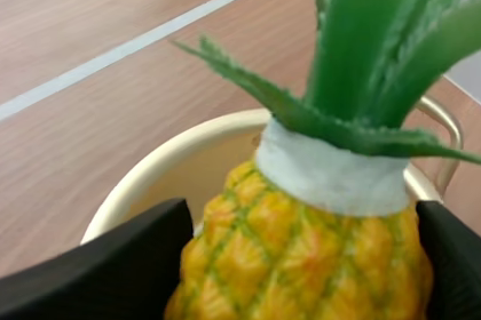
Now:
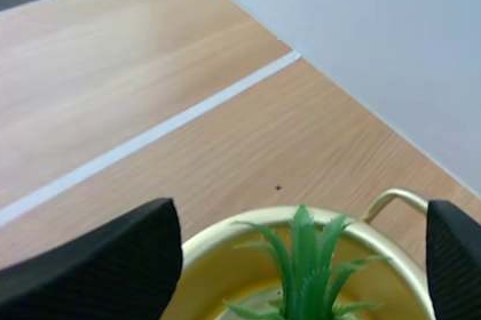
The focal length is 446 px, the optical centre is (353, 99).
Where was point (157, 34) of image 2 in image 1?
out of view
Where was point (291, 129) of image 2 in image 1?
[288, 39]
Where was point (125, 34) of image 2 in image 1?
out of view
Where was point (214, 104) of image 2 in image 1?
[205, 12]
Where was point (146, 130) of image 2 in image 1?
[130, 39]
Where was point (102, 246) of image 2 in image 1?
on the gripper
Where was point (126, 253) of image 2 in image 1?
on the gripper
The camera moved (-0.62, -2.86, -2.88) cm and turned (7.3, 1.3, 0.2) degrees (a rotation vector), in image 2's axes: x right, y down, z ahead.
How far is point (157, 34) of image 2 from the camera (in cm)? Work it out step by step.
Same point in image 1: out of view, so can't triangulate
Estimated depth ≈ 44.3 cm
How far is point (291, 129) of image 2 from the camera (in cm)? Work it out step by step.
Same point in image 1: (288, 39)
Lens distortion: small
With the camera's turn undone = (288, 39) rotated by (-7.3, -1.3, -0.2) degrees = (278, 96)
Parallax in y = 96 − 129 = -33 px
Pixels from centre = 96 − 99 = -3 px
Depth = (focal length × move down − pixels from centre × move ahead) / parallax = (446 × (-2.86) − (-3) × (-2.88)) / (-33) = (-1275.56 − 8.64) / (-33) = -1284.2 / (-33) = 38.9 cm
